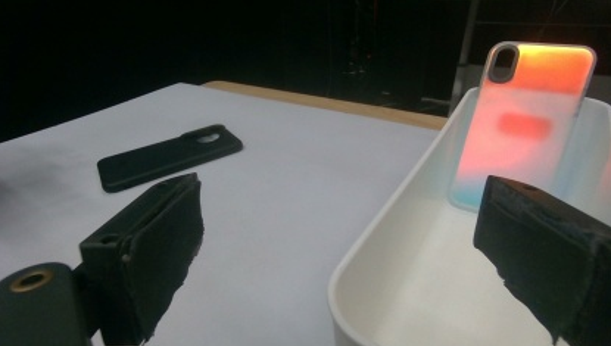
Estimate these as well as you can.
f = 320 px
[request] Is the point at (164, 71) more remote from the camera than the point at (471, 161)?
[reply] yes
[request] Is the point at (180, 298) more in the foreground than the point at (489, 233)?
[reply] no
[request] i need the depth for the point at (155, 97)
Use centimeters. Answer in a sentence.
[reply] That's 60.8 cm.
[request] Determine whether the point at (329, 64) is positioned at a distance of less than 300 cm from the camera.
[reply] yes
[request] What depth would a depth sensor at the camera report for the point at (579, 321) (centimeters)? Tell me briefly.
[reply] Looks like 6.4 cm.
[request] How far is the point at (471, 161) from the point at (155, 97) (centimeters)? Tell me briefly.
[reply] Straight line: 55.9 cm.
